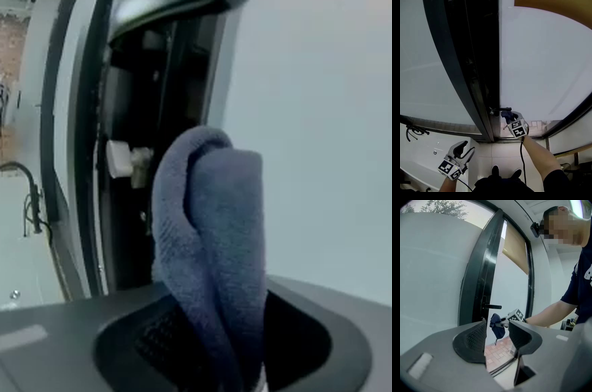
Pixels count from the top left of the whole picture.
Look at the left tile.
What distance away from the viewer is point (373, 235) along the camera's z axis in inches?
2.84

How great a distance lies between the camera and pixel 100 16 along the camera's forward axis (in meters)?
0.15

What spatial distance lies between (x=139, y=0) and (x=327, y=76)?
0.10 meters

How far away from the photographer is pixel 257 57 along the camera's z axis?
10.0cm

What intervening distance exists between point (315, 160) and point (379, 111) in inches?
1.49

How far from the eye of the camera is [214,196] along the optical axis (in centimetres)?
7.3

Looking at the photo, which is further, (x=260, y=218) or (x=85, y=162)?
(x=85, y=162)

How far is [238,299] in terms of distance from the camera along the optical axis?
0.08 meters

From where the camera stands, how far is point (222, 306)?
8.0 cm

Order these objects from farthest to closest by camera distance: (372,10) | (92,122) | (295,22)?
(92,122), (295,22), (372,10)

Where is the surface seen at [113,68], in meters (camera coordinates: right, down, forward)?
(-0.071, -0.101, 0.146)

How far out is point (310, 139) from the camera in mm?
88

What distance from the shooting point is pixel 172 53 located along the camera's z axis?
120 mm

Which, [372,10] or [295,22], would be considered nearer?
[372,10]

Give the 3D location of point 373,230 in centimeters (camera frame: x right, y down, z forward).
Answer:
(8.0, 1.8, 7.2)

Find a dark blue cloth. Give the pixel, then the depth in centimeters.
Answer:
(211,257), 7.6 centimeters

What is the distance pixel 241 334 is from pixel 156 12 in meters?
0.15

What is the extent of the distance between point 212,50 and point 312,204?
0.383 feet
